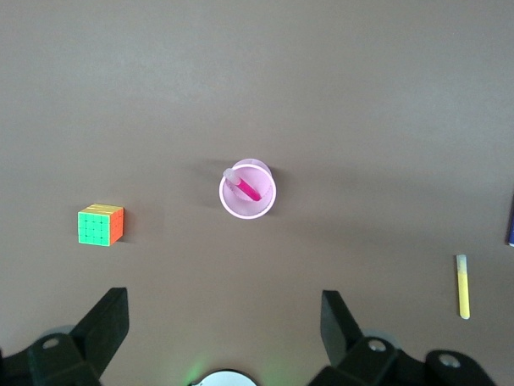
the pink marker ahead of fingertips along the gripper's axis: 35 centimeters
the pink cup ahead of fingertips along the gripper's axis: 39 centimeters
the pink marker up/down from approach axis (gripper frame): Up: 5 centimeters
